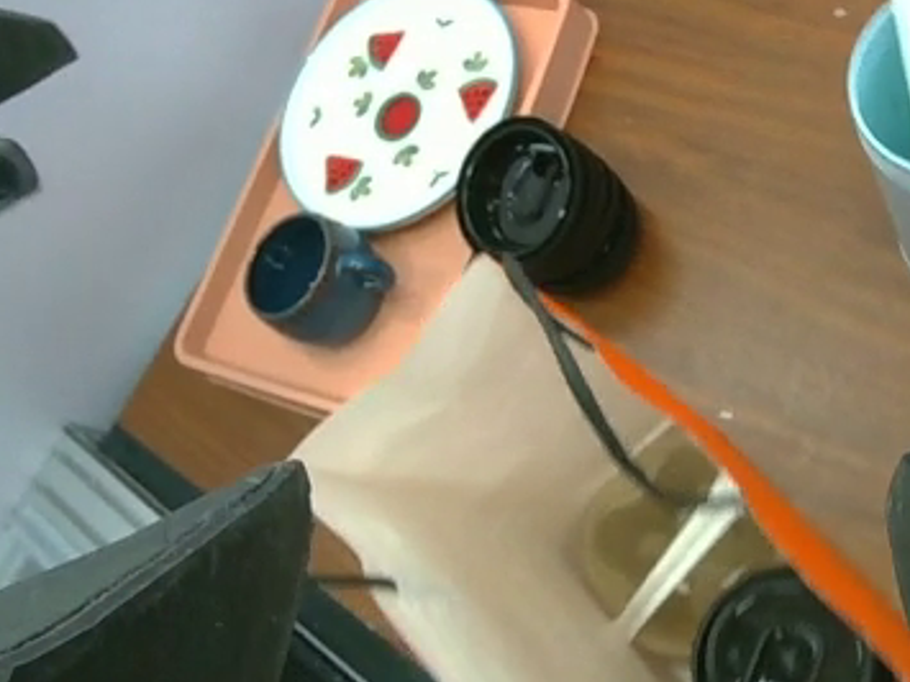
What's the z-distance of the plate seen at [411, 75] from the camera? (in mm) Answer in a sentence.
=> The distance between the lens and the plate seen at [411, 75] is 753 millimetres.
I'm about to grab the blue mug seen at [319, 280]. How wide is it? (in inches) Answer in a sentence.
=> The width across the blue mug seen at [319, 280] works out to 3.7 inches.
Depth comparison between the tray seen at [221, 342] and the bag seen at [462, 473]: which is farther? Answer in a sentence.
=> Between the tray seen at [221, 342] and the bag seen at [462, 473], the more distant from the lens is the tray.
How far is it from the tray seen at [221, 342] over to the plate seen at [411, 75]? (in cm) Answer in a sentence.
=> Between the tray seen at [221, 342] and the plate seen at [411, 75], the distance is 24.8 centimetres.
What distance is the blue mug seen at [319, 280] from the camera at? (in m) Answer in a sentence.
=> The camera sees the blue mug seen at [319, 280] at a depth of 0.650 metres.
